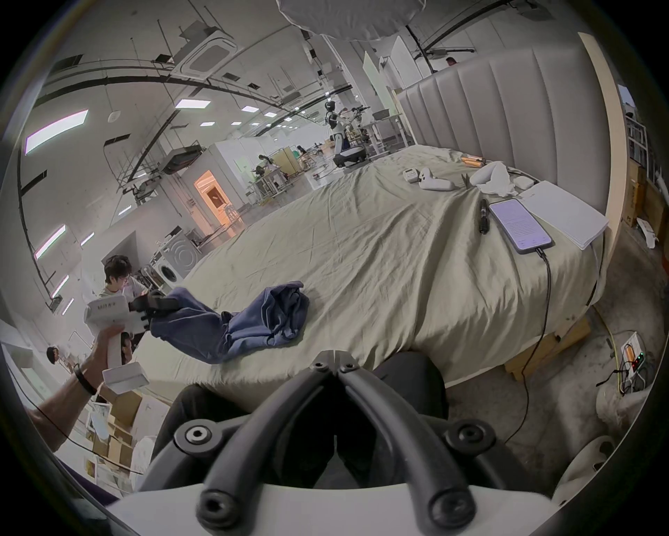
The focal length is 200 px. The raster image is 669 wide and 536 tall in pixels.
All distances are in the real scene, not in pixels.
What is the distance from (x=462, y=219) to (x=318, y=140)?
281.24 inches

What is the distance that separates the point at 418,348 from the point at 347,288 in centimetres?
16.9

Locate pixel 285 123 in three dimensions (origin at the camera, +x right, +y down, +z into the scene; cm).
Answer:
(-174.6, -517.2, 571.7)

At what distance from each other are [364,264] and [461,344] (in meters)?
0.233

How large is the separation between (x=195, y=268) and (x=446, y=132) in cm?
179.4

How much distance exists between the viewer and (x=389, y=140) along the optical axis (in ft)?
14.589

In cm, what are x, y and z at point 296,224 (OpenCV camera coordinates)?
(-15.5, -17.5, 77.7)

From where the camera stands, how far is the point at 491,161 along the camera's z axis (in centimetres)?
45.7

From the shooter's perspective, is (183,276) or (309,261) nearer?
(309,261)

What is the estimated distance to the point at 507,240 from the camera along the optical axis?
25.6 centimetres

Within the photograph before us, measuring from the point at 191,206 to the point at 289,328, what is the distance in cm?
850.5

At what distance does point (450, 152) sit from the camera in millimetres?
631

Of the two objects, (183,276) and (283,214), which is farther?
(183,276)

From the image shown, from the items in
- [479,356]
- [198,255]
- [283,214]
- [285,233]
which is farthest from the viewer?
[198,255]

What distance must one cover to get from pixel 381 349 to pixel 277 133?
308.39 inches

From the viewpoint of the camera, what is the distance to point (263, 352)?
0.325 meters

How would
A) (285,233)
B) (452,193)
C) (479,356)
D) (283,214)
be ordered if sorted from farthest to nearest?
(283,214) > (285,233) > (452,193) > (479,356)

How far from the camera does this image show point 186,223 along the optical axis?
6.230 meters

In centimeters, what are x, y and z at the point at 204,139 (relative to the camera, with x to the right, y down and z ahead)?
(-487.0, -480.5, 532.4)

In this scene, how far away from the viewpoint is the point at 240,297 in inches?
21.08

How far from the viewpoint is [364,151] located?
3.718 metres

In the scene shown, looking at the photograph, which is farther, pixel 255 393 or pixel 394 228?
pixel 394 228

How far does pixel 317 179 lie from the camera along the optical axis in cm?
453.6
